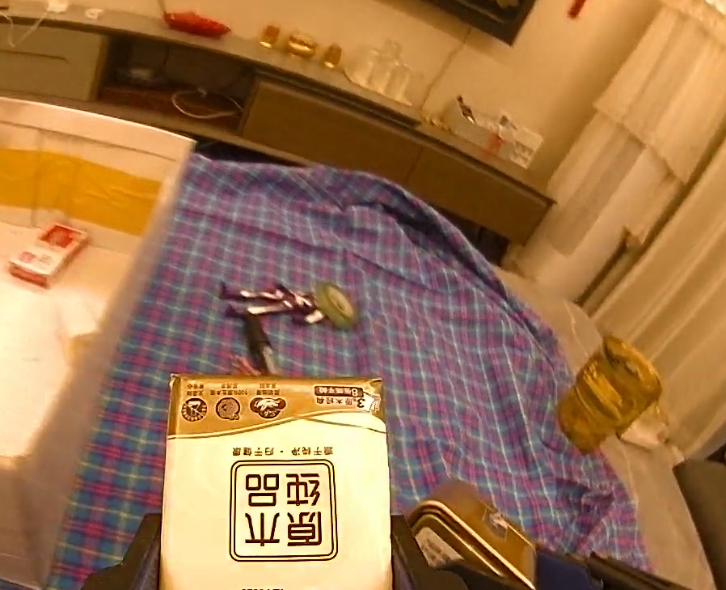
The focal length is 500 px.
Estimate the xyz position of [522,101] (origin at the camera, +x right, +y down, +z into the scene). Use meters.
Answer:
(0.701, -0.844, 1.962)

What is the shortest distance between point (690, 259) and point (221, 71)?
1.916 metres

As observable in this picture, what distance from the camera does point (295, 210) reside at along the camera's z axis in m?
0.598

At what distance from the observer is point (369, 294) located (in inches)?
20.58

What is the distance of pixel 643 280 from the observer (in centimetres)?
189.6

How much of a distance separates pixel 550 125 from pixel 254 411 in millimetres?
2269

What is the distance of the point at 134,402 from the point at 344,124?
1416mm

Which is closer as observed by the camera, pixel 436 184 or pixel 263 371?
pixel 263 371

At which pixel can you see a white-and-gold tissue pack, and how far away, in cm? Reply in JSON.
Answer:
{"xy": [273, 532], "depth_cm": 8.9}

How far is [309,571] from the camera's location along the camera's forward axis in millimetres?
87

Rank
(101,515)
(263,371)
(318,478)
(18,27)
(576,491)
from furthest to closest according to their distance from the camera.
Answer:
(18,27) → (576,491) → (263,371) → (101,515) → (318,478)

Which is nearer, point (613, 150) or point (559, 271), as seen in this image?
point (613, 150)

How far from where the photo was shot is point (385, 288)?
1.810 feet

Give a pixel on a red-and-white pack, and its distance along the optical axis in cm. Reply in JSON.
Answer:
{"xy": [48, 252], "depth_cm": 34.6}

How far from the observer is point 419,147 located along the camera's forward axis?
1.650 m

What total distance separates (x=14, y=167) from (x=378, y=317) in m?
0.371

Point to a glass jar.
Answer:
(606, 405)

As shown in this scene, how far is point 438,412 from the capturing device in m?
0.424

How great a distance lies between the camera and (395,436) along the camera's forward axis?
1.244 ft

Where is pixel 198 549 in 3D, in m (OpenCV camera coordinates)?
(-0.032, 0.049, 0.085)
